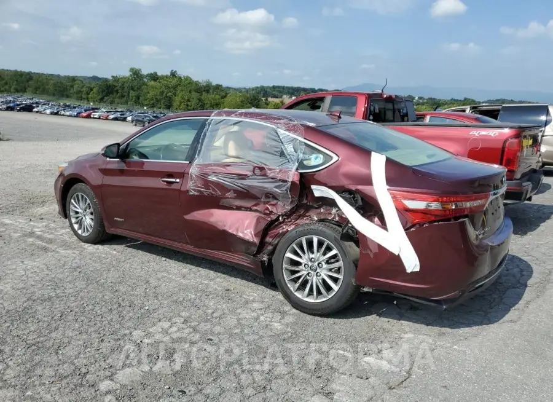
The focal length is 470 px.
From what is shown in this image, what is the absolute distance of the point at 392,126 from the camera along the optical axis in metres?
7.47

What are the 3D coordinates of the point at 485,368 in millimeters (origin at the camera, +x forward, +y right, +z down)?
(3086, 1372, 1098)

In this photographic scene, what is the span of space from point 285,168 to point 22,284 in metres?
2.65

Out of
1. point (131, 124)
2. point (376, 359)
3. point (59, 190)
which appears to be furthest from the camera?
point (131, 124)

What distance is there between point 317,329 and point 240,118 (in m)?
2.04

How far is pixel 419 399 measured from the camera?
2.76 meters

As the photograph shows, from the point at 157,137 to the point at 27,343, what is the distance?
8.01 feet

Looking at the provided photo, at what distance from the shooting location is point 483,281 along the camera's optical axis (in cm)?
358

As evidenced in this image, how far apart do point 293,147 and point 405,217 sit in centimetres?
116

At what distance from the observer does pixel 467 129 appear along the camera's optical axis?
6438 mm

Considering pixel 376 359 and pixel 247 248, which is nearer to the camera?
pixel 376 359

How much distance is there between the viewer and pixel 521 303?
13.4 ft

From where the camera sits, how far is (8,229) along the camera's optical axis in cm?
611

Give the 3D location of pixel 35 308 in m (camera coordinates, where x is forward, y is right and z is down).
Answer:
(3.83, -1.96, 0.88)

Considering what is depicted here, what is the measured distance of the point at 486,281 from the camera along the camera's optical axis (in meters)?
3.62

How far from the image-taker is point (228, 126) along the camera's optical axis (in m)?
4.43

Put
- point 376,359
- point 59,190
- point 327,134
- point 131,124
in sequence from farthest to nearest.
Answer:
point 131,124 → point 59,190 → point 327,134 → point 376,359

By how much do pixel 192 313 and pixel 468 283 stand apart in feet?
7.05

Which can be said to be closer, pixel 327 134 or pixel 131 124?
pixel 327 134

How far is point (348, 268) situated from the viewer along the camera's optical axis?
11.8 ft

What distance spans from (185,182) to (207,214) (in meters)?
0.39

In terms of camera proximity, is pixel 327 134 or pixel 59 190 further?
pixel 59 190

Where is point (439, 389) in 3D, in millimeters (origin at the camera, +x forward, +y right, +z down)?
(2857, 987, 1144)
